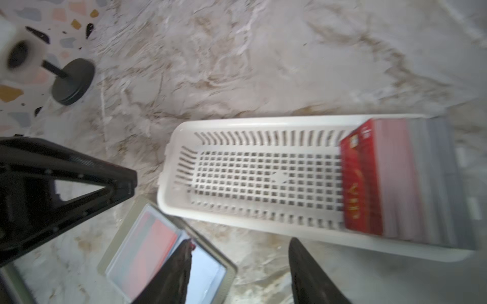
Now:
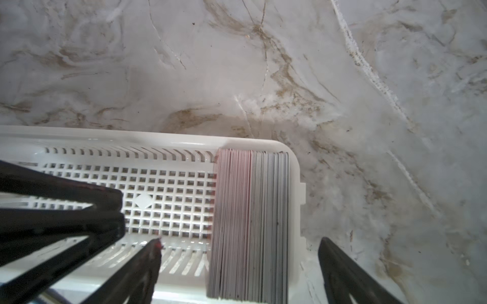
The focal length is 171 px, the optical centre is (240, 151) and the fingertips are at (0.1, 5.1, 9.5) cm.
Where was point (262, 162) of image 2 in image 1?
[419, 126]
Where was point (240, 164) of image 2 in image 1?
[396, 128]
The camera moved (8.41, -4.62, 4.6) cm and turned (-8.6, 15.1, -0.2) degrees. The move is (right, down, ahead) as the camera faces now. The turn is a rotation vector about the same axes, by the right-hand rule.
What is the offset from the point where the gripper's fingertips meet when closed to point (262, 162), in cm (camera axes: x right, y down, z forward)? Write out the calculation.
Same point in image 1: (419, 126)
Lens distortion: small
With the camera's turn undone = (419, 126) rotated by (8.6, -15.1, 0.2) degrees = (347, 107)
Disparity in x = 347 − 262 = 85 px
Pixels from centre = 347 − 240 = 107 px
Depth = (focal length × move right − pixels from centre × move ahead) / disparity = (171 × 8.41 − 107 × 4.6) / 85 = (1438.11 − 492.2) / 85 = 945.91 / 85 = 11.1 cm
Right of the camera = (x − centre x) × depth / focal length = (262 − 240) × 11.1 / 171 = 1.4 cm
Down from the camera = (y − centre y) × depth / focal length = (162 − 151) × 11.1 / 171 = 0.7 cm
From the fingertips = (right, down, depth) − fingertips = (1.4, 0.7, 11.1) − (0.1, 5.1, 9.5) = (1.3, -4.4, 1.6) cm
If I closed now, would that point be between the fingertips? no
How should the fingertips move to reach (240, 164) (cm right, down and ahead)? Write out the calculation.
Same point in image 1: (396, 128)
Lens distortion: small
With the camera's turn undone = (396, 128) rotated by (8.6, -15.1, 0.2) degrees = (331, 108)
Disparity in x = 331 − 240 = 91 px
Pixels from centre = 331 − 240 = 91 px
Depth = (focal length × move right − pixels from centre × move ahead) / disparity = (171 × 8.41 − 91 × 4.6) / 91 = (1438.11 − 418.6) / 91 = 1019.51 / 91 = 11.2 cm
Right of the camera = (x − centre x) × depth / focal length = (240 − 240) × 11.2 / 171 = 0.0 cm
Down from the camera = (y − centre y) × depth / focal length = (164 − 151) × 11.2 / 171 = 0.9 cm
From the fingertips = (right, down, depth) − fingertips = (0.0, 0.9, 11.2) − (0.1, 5.1, 9.5) = (-0.1, -4.2, 1.7) cm
If I closed now, would that point be between the fingertips? no
